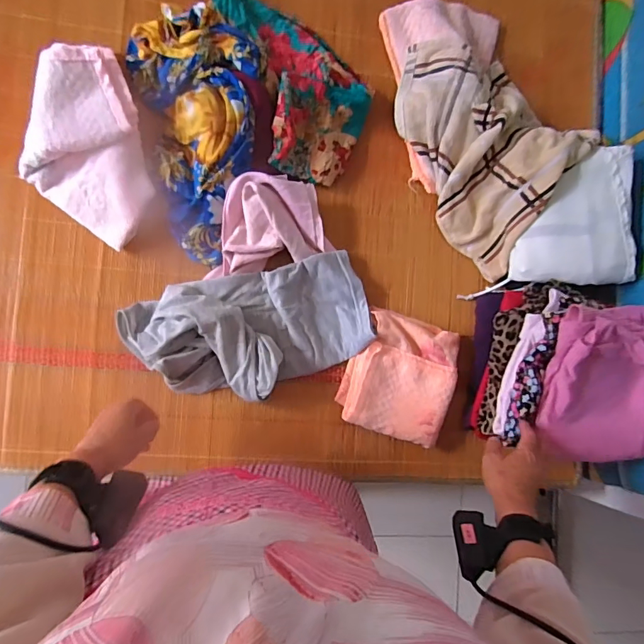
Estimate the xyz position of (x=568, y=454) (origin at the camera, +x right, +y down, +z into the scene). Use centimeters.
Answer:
(36.7, 19.8, 67.0)

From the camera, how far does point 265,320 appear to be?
0.697 m

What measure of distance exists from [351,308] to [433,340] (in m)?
0.139

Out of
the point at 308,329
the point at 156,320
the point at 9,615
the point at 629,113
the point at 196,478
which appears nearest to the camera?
the point at 9,615

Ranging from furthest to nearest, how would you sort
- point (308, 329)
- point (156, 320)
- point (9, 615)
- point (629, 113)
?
1. point (629, 113)
2. point (308, 329)
3. point (156, 320)
4. point (9, 615)

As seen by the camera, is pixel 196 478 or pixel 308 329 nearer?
pixel 196 478

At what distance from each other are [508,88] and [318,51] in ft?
1.083

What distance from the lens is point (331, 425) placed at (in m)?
0.712

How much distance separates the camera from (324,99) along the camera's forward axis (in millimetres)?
706

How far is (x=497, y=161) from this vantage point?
0.737 meters

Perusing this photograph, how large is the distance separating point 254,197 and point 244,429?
1.167 ft

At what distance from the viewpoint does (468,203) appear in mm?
763

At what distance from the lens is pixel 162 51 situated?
68.6 centimetres

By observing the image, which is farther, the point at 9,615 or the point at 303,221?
the point at 303,221

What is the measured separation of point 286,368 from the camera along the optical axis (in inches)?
27.52

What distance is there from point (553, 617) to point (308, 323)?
46.2cm

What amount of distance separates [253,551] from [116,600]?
3.10 inches

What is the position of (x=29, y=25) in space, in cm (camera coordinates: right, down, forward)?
(-46.0, -46.6, 69.1)

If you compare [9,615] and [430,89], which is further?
[430,89]

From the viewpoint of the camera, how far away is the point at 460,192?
0.751m

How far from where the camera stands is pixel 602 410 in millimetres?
667

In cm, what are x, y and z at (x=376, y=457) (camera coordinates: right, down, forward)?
(9.0, 22.6, 72.8)

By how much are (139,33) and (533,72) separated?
0.670 m
